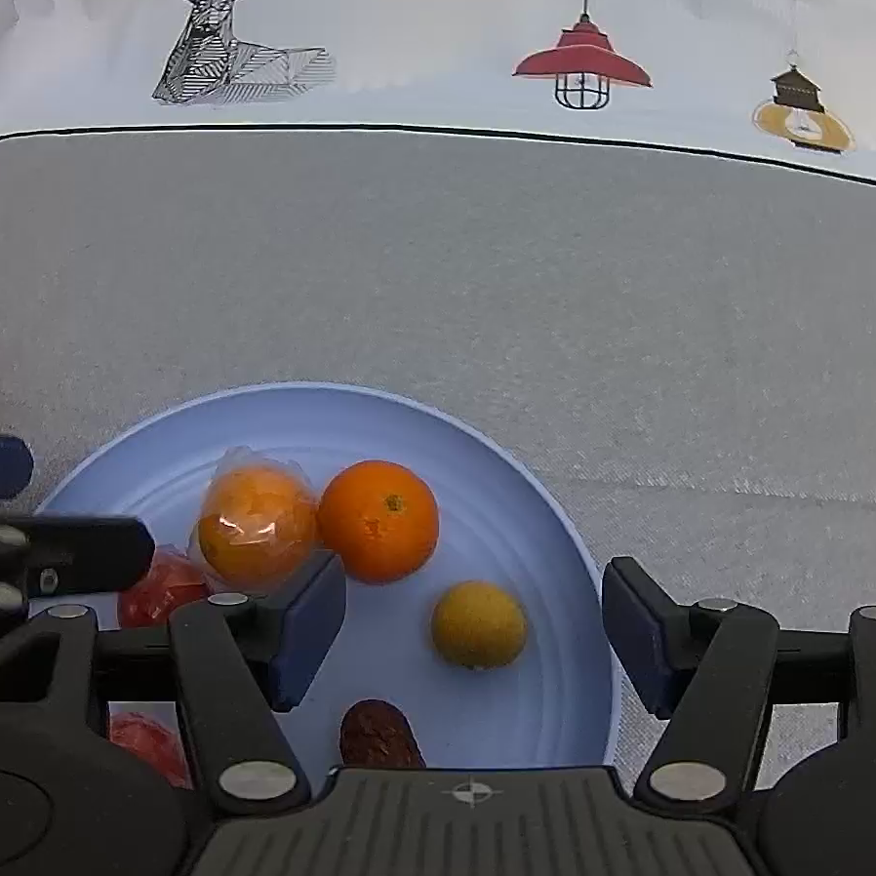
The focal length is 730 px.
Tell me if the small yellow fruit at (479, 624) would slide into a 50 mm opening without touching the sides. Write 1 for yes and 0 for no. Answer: 1
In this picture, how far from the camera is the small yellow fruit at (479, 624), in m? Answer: 0.203 m.
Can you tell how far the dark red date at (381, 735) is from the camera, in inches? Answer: 7.3 in.
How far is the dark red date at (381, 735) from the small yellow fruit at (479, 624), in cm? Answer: 4.3 cm.
